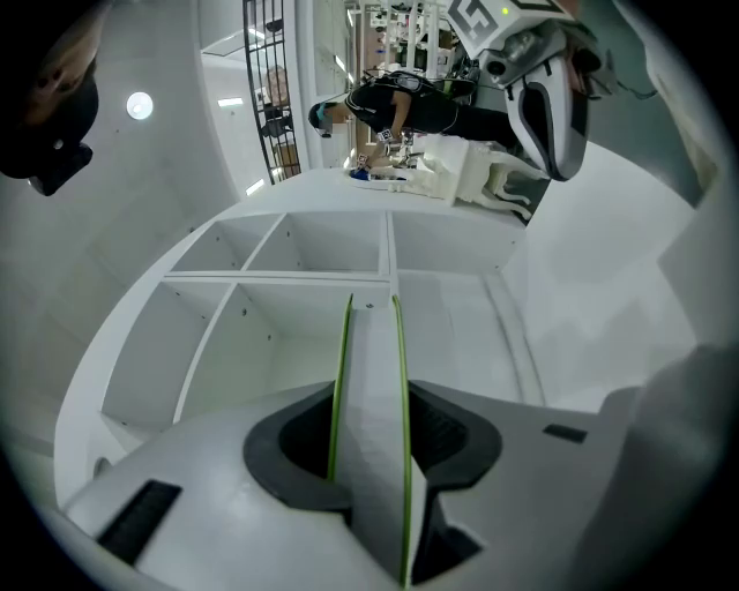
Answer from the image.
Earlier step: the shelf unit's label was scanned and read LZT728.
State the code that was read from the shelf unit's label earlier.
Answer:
The code read from the label was LZT728.
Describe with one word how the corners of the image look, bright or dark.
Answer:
Dark
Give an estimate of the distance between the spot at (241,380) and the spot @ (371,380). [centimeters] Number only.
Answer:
38.8
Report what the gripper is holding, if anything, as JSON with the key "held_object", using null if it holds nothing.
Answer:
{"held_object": null}
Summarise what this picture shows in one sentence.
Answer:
A fisheye view from a gripper with green-edged fingers faces an empty white shelving unit with several compartments, with a person in dark clothes and a cap in the background.
